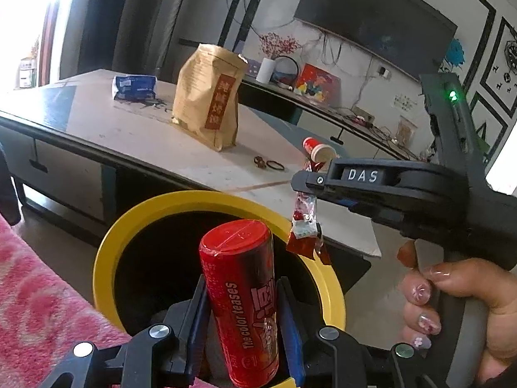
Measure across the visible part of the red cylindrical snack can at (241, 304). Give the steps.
Physical size: about 2.5 cm
Edge pixels: (212, 306), (275, 303)
Size in the image = sqrt((275 - 212)^2 + (306 - 303)^2) = 63 px
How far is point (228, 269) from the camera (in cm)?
8.9
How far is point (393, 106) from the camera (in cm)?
170.4
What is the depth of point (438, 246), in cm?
11.7
